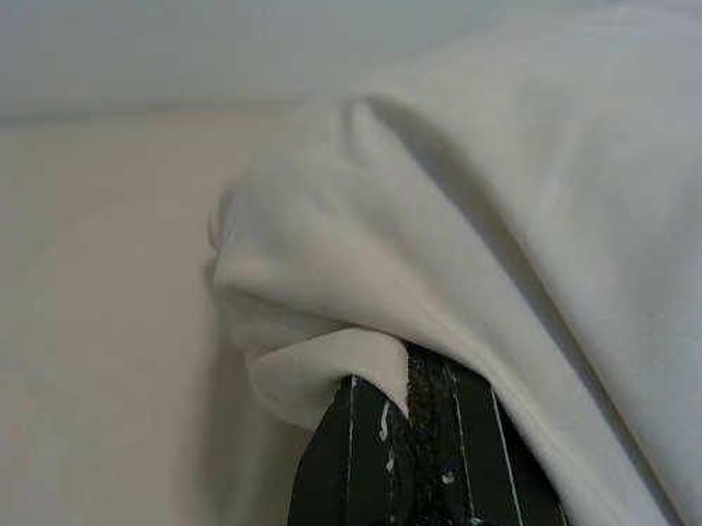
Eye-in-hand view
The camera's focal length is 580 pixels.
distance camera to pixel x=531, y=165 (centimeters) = 11.6
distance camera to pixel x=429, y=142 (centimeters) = 12.8
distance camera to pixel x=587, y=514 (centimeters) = 6.9
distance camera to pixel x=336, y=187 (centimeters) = 12.7
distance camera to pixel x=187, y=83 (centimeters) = 84.9
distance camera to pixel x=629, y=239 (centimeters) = 9.7
